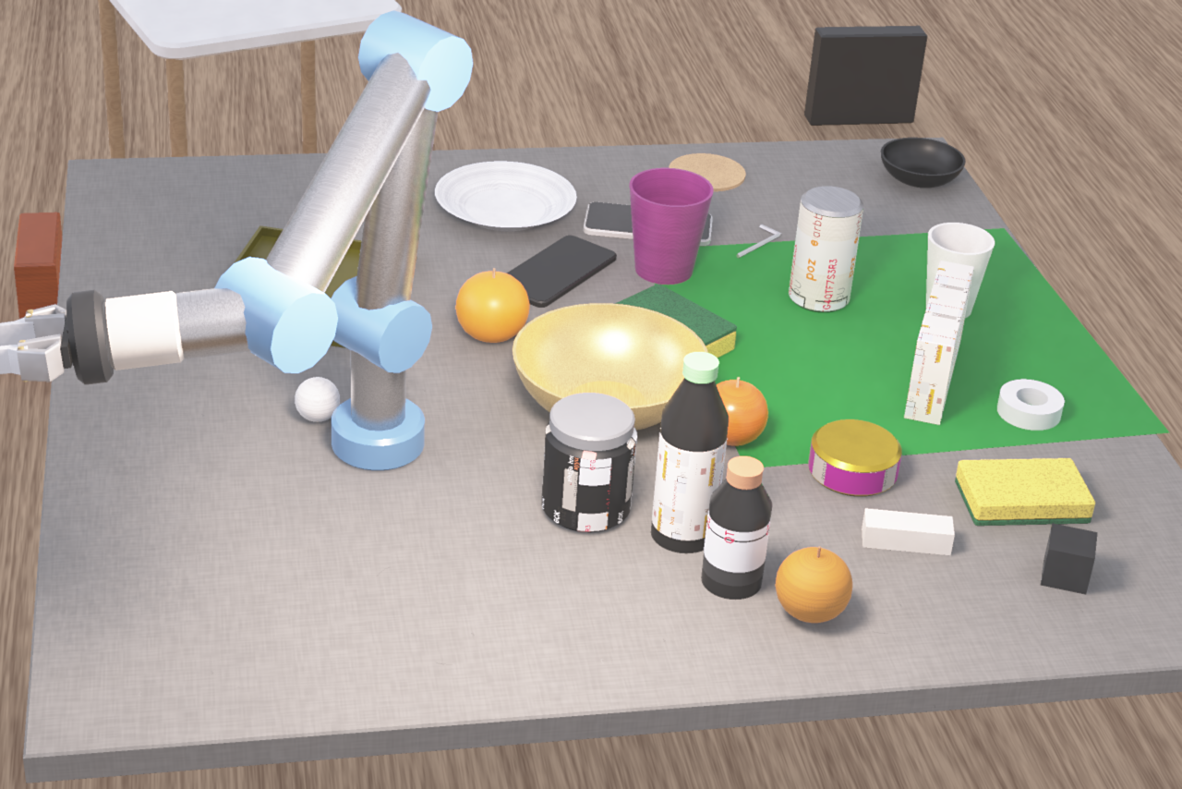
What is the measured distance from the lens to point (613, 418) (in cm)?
179.3

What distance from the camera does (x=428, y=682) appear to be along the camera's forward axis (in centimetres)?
164.3

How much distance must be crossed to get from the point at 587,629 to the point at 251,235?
0.749 metres

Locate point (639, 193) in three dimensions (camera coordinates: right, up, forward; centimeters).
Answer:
(5.3, 21.8, 220.5)

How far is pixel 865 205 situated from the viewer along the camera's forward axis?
94.09 inches

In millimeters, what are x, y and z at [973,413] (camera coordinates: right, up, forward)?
(382, -19, 2027)

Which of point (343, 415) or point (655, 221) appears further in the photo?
point (655, 221)

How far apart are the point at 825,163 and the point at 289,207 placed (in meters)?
0.654

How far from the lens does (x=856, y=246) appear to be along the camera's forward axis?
2.146m

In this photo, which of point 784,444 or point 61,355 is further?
point 784,444

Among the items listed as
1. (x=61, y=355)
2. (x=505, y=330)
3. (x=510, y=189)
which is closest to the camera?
(x=61, y=355)

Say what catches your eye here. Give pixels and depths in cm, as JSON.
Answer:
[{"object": "plate", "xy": [505, 195], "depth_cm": 234.8}]

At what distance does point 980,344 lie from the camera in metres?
2.140

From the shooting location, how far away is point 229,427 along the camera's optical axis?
6.328 ft

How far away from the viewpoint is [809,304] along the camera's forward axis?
2168mm

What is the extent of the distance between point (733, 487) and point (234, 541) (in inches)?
17.40

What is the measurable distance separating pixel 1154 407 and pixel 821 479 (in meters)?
1.674

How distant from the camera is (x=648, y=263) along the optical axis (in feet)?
7.197
